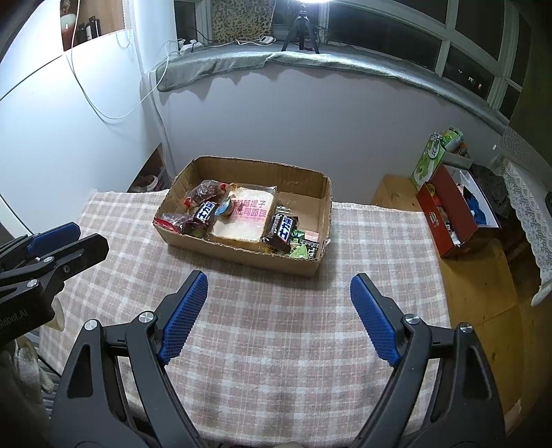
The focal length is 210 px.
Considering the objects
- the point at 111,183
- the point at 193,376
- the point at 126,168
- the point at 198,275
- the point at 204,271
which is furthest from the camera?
the point at 126,168

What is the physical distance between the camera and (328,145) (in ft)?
2.481

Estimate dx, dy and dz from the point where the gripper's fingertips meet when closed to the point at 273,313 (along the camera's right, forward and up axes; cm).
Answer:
(-0.6, 14.2, -9.5)

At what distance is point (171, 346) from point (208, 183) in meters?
0.316

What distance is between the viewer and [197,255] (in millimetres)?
324

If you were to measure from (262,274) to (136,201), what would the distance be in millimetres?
318

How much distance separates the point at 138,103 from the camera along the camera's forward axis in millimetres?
554

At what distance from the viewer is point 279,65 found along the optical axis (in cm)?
53.3

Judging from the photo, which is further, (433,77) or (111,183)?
(433,77)

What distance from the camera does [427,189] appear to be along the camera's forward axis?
2.206 ft

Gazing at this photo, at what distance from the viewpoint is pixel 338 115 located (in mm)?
652

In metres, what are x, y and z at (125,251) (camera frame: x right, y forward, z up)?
(-0.281, 0.318, -0.063)

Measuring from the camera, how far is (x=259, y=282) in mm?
301

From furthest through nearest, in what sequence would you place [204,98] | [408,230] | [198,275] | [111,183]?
[204,98], [111,183], [408,230], [198,275]

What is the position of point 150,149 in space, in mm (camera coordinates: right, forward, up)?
(-498, 700, 271)

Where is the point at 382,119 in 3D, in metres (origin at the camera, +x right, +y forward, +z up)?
(0.375, 0.636, 0.352)

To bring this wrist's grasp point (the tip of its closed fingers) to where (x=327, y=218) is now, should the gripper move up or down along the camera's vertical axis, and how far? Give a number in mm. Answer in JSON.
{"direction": "up", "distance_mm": 35}

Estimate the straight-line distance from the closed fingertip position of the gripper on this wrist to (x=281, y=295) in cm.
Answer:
17.6

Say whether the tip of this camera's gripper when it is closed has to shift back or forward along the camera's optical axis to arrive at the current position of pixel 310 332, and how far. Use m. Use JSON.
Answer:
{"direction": "forward", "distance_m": 0.125}

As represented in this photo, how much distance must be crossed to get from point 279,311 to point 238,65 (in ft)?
2.178

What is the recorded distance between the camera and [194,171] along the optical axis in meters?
0.385

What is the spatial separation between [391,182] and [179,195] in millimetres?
809

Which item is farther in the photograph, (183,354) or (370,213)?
(370,213)

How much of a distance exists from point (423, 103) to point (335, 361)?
0.813 meters

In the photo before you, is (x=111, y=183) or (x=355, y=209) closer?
(x=355, y=209)

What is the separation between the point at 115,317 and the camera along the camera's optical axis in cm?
24.0

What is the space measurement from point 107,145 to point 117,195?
21.8 centimetres
